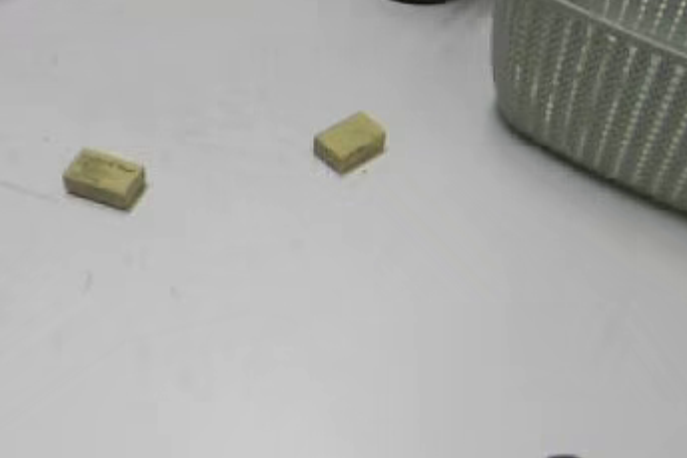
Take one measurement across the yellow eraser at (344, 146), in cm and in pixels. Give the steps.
True size ≈ 3.5 cm
Endpoints: (323, 159), (380, 126)
Apparent size = √((380 - 323)² + (159 - 126)²) = 66 px
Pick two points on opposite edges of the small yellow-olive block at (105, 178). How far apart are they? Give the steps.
True size ≈ 3.5 cm
Endpoints: (71, 168), (145, 191)
Apparent size = √((145 - 71)² + (191 - 168)²) = 77 px
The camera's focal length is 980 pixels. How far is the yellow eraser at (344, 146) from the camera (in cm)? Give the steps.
Distance from the camera = focal length × true size / apparent size = 980 × 3.5 / 66 = 52.0 cm
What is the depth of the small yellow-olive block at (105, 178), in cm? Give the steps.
Distance from the camera = focal length × true size / apparent size = 980 × 3.5 / 77 = 44.5 cm
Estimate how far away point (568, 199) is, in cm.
49.8
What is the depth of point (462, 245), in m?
0.471
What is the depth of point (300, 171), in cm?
49.0
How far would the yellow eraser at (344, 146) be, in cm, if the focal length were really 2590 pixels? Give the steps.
Distance from the camera = focal length × true size / apparent size = 2590 × 3.5 / 66 = 137.3 cm
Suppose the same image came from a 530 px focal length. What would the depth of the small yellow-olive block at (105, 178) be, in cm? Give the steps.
Distance from the camera = focal length × true size / apparent size = 530 × 3.5 / 77 = 24.1 cm
